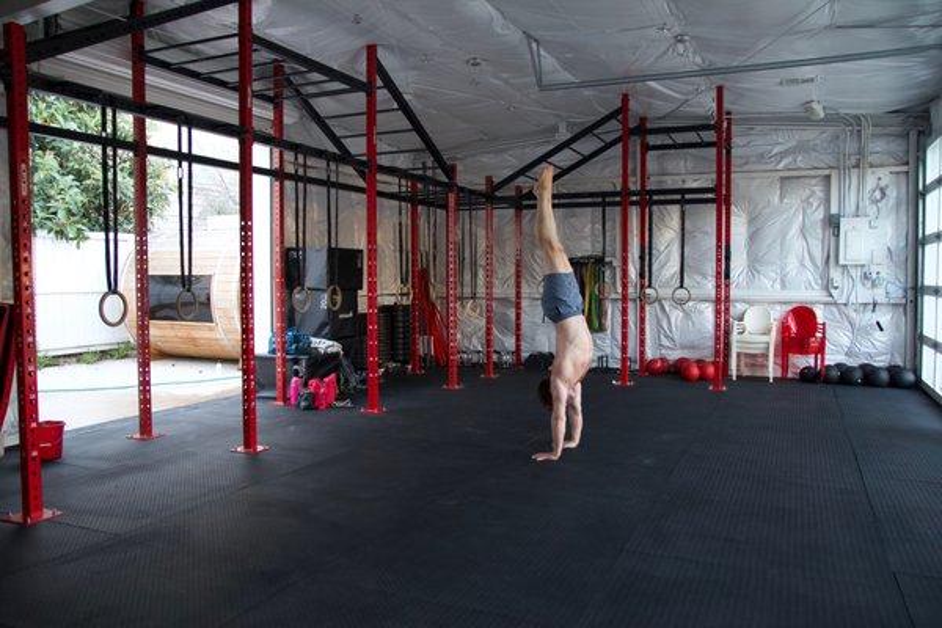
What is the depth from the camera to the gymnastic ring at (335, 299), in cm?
624.6
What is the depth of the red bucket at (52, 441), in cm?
481.6
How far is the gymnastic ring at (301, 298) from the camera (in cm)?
589.8
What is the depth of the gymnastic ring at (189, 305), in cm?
509.2
